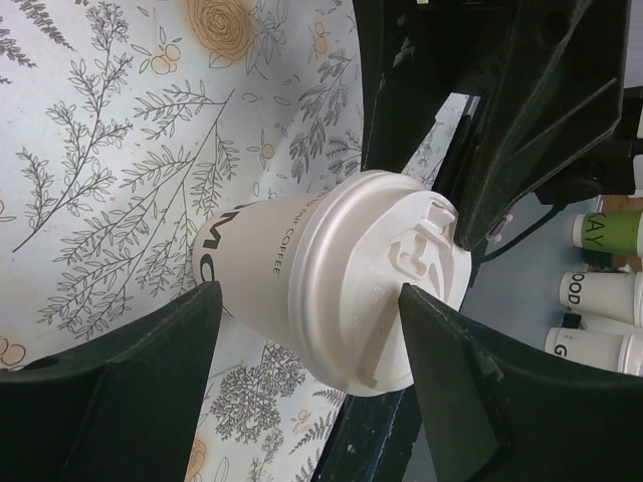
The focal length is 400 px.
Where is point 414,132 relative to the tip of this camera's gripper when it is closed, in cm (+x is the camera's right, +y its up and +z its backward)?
(5.2, 7.5, -4.9)

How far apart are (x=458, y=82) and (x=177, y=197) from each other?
159mm

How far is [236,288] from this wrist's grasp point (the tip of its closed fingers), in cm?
4.4

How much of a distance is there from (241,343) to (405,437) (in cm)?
22.8

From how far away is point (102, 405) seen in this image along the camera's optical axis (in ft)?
0.22

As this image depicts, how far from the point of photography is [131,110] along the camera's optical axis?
193 mm

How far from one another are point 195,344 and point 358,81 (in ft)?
0.82

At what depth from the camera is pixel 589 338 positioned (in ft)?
2.04

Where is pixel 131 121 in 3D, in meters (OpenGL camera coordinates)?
(-0.090, 0.061, -0.193)

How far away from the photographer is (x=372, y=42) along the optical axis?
169 mm

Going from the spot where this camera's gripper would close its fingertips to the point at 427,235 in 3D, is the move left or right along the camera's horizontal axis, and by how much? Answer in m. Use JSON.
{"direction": "right", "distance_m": 0.045}

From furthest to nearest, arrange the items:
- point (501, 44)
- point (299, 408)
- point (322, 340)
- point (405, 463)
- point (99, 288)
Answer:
point (405, 463) → point (299, 408) → point (99, 288) → point (501, 44) → point (322, 340)

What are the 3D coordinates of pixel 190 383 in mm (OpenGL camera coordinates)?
(-35, -40, -113)

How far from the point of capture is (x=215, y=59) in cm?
22.1

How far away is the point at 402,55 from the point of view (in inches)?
6.86

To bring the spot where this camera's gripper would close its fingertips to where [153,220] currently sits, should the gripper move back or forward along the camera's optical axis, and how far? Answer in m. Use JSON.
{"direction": "forward", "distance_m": 0.055}

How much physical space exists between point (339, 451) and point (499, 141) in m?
0.28

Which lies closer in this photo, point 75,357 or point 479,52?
point 75,357

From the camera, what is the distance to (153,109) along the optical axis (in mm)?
200

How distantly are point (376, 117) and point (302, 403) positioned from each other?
0.21 m

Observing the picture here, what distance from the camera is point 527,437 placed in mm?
62

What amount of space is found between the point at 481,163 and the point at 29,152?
185 millimetres

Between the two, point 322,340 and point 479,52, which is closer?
point 322,340

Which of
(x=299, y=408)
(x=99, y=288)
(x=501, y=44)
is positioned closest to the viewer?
(x=501, y=44)

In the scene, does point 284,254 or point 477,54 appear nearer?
point 284,254

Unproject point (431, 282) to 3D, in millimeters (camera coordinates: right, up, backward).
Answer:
(47, -15, -158)

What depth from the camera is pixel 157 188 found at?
0.20m
